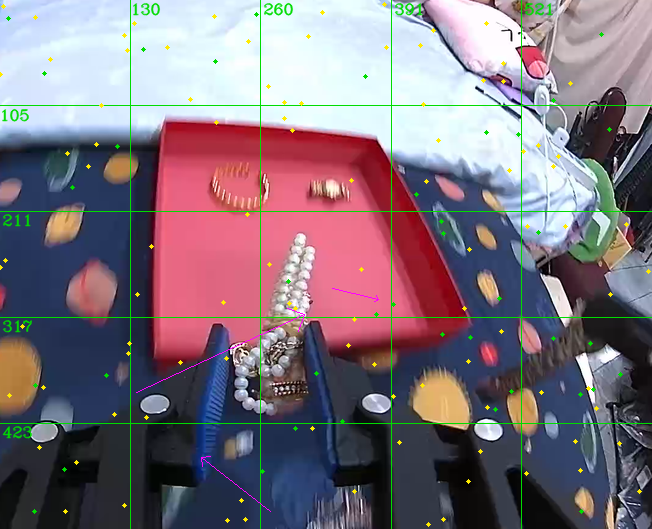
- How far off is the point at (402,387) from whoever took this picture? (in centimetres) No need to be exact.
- The point at (402,387) appears at a camera distance of 30 centimeters.
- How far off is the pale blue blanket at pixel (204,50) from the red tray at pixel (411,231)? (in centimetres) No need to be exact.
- Measured in 3D, the distance from the red tray at pixel (411,231) to the pale blue blanket at pixel (204,50) is 38 centimeters.
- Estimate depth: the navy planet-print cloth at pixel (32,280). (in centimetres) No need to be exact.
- From the lens, the navy planet-print cloth at pixel (32,280) is about 23 centimeters away.
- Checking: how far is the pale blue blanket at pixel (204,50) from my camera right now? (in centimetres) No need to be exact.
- The range from the camera to the pale blue blanket at pixel (204,50) is 45 centimeters.
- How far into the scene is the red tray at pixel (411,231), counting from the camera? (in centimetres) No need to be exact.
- Relative to the camera, the red tray at pixel (411,231) sits at a depth of 37 centimeters.
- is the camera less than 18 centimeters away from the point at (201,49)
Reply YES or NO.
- NO
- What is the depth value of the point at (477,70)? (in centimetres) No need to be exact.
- The distance from the camera to the point at (477,70) is 85 centimeters.
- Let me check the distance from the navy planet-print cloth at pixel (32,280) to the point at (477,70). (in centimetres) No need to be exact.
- The segment joining the navy planet-print cloth at pixel (32,280) and the point at (477,70) has a length of 104 centimeters.
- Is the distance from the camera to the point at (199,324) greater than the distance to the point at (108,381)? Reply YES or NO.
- YES
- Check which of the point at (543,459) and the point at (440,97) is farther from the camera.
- Ranking the point at (543,459) and the point at (440,97) by depth, the farther comes out as the point at (440,97).
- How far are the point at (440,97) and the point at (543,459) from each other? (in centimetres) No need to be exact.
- The direct distance between the point at (440,97) and the point at (543,459) works out to 61 centimeters.
